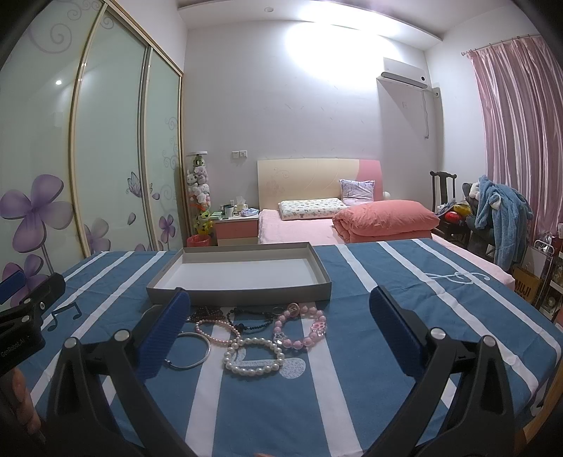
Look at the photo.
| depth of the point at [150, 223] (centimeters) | 157 |
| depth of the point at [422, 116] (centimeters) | 229 |
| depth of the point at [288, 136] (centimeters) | 229 |
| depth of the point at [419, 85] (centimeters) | 208 |
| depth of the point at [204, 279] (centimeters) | 43 |
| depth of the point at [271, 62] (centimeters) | 202 |
